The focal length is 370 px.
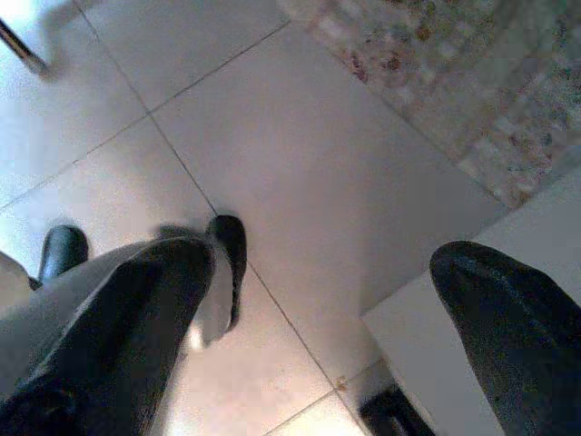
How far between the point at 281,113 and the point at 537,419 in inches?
23.18

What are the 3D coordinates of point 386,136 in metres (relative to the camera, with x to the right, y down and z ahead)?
(0.162, -0.131, 0.619)

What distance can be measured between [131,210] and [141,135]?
4.91 inches

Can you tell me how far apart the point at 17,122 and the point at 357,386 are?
2.358 ft

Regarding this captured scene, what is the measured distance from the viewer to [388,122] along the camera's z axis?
0.618 m

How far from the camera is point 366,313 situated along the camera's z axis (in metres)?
0.614

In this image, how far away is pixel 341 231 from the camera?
61.6 centimetres

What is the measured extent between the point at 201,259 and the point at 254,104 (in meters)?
0.548

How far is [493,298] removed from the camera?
0.247 ft

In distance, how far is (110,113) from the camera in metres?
0.605

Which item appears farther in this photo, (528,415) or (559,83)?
(559,83)

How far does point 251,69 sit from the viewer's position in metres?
0.612

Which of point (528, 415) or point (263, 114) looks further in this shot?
point (263, 114)

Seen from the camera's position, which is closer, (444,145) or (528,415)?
(528,415)

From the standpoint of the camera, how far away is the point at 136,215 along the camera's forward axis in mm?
609

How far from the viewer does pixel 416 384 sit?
1.280 feet

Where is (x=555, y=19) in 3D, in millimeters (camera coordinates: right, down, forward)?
(438, -322, 605)

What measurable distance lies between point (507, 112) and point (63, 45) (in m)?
0.745

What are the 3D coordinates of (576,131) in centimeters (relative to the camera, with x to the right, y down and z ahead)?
(48.1, -13.9, 61.1)

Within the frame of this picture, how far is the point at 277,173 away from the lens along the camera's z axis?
2.014 ft

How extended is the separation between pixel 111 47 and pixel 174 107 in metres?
0.142
